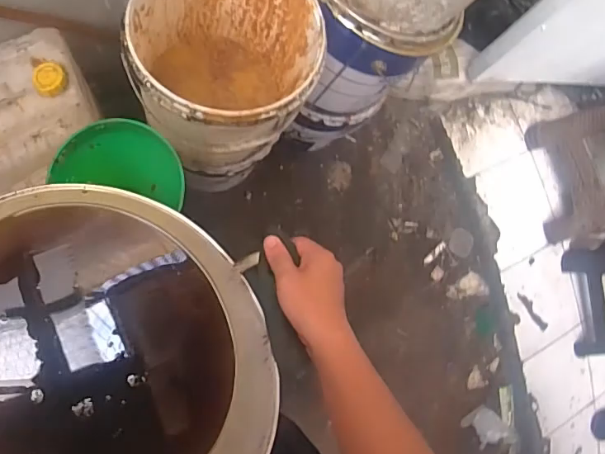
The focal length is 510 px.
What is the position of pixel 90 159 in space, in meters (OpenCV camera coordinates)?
(-0.309, -0.101, 0.699)

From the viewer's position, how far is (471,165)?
4.896 feet

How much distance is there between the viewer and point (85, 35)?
0.902 m

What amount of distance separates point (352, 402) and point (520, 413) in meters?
1.320

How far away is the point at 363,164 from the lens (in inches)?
58.94

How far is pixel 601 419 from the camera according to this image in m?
1.482

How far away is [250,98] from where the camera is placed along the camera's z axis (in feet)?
3.275

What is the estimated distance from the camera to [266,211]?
1.442m

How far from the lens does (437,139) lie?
1549 mm

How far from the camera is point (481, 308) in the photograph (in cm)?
155.2

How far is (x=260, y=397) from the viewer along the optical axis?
0.536 meters

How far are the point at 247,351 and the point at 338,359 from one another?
0.143 metres

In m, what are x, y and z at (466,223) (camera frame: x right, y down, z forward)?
(0.520, -0.009, 1.537)

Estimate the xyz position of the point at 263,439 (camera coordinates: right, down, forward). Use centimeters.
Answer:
(-3.2, 22.7, 51.6)
